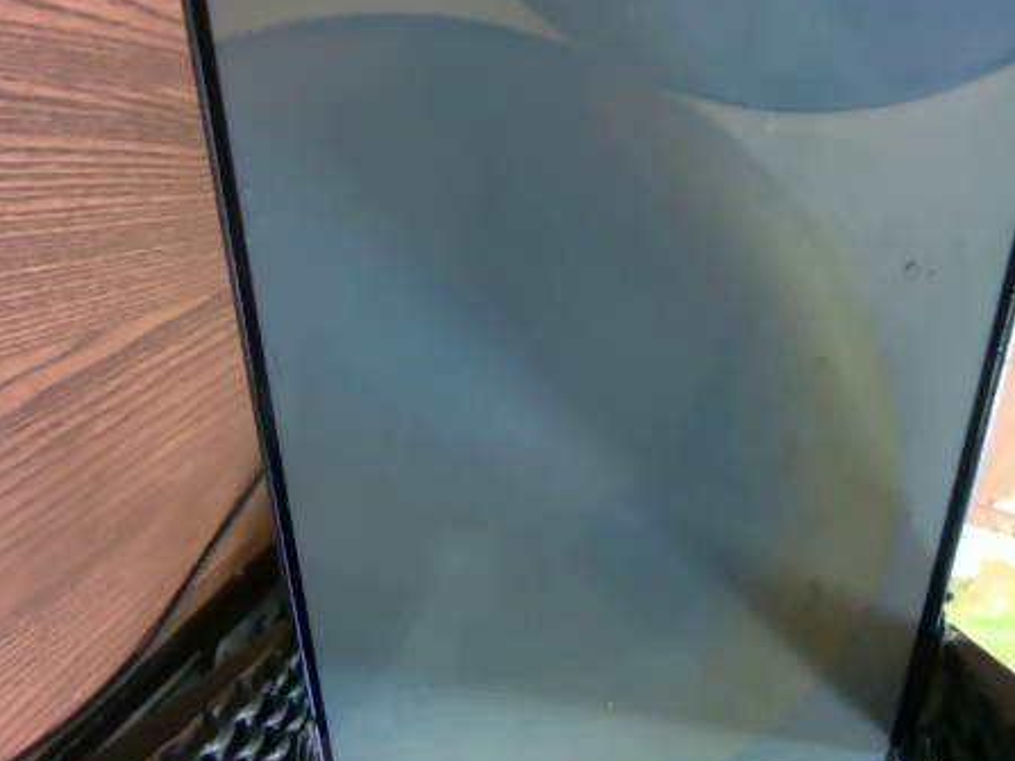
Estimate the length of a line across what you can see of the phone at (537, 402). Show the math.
Physical size: about 7.6 cm
Endpoints: (255, 402), (988, 402)
Apparent size = 988 - 255 = 733 px
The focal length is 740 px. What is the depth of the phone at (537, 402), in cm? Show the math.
Distance = focal length * physical size / apparent size = 740 * 7.6 / 733 = 7.7 cm
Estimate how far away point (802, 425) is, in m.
0.077
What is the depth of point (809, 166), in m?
0.067
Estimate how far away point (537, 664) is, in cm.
9.1
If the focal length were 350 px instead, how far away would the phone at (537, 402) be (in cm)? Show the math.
Distance = focal length * physical size / apparent size = 350 * 7.6 / 733 = 3.6 cm
